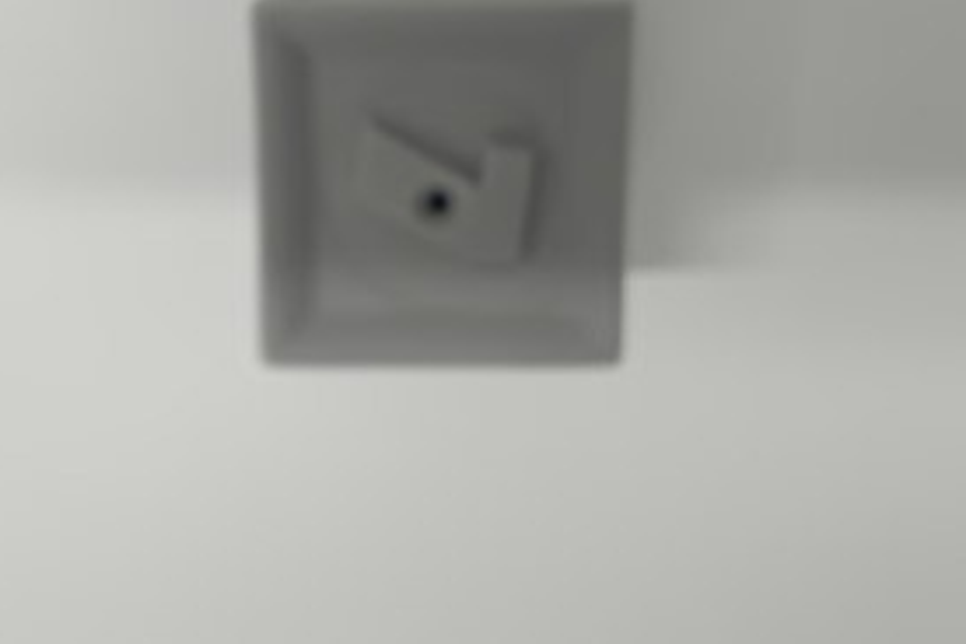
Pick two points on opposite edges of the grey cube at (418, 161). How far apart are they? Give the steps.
Real size ≈ 5.3 cm
Endpoints: (260, 161), (624, 161)
Size in pixels = 624 - 260 = 364 px
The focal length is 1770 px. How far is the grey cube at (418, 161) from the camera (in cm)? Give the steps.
Distance = focal length * real size / size in pixels = 1770 * 5.3 / 364 = 25.8 cm
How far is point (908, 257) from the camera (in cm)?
31.3
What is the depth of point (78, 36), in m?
0.30
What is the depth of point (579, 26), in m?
0.25
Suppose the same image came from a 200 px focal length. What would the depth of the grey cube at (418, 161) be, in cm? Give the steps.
Distance = focal length * real size / size in pixels = 200 * 5.3 / 364 = 2.9 cm
